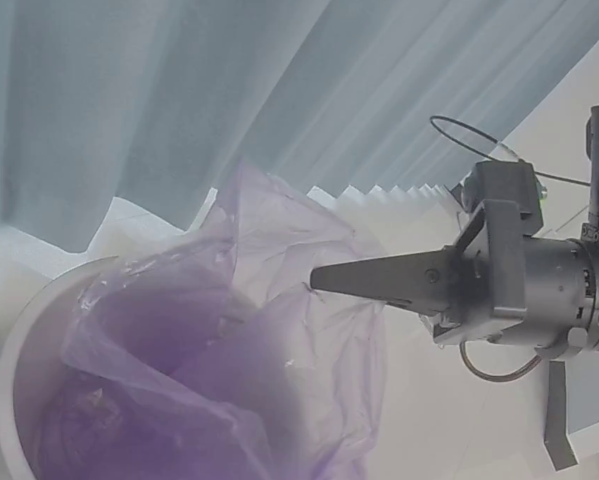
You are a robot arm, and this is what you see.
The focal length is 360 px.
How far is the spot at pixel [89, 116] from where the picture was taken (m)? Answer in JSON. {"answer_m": 0.33}
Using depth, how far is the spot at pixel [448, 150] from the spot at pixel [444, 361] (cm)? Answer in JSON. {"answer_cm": 82}
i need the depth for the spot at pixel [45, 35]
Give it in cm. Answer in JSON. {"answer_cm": 27}
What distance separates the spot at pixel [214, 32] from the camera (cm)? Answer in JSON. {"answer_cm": 43}
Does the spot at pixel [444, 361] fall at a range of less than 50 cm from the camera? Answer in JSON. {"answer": false}
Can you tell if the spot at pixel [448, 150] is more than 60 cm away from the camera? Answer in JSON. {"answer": true}
